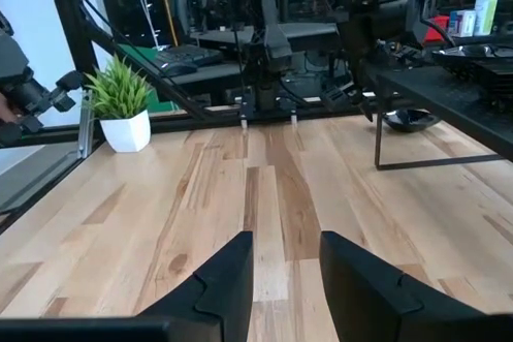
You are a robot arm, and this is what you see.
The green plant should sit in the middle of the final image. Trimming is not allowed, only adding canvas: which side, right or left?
Left
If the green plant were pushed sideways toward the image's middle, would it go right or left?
Right
